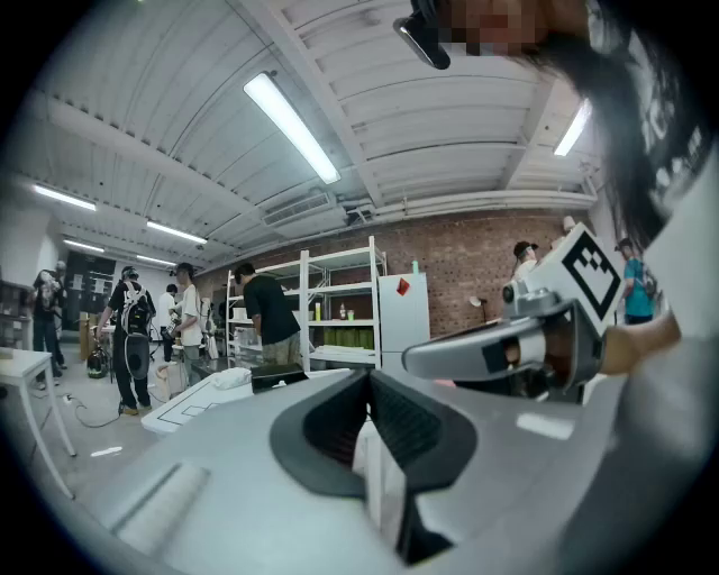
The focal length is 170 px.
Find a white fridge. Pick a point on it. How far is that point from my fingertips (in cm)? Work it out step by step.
Where the fingertips would meet: at (374, 365), depth ≈ 11.0 cm
White fridge: at (402, 315), depth ≈ 178.1 cm
Ahead = object depth - fingertip depth = 178.1 - 11.0 = 167.1 cm
Right of the fingertips ≈ 41.6 cm
Down from the fingertips ≈ 24.6 cm
Total distance = √(ahead² + right² + down²) = √(167.1² + 41.6² + 24.6²) = 173.9 cm
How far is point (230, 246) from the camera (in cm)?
368.2
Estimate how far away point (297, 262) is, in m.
2.323
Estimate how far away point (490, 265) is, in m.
2.051
